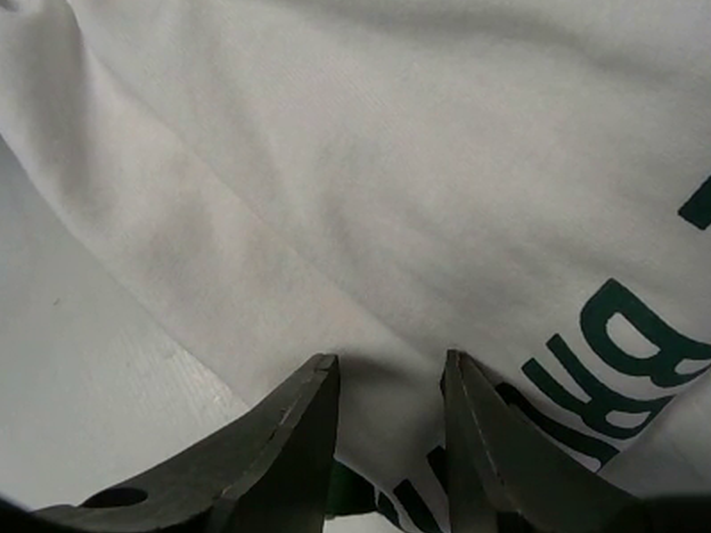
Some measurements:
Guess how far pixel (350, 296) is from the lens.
14.9 centimetres.
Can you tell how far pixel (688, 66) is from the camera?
9.2 centimetres.
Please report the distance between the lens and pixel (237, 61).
15.3 centimetres.
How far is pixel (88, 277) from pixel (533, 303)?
20.8 centimetres.
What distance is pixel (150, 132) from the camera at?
17.2 centimetres.
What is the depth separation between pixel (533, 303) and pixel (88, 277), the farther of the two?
15.9 centimetres.
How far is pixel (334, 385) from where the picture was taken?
13.9 centimetres.
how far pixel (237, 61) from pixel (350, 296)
5.6 centimetres.
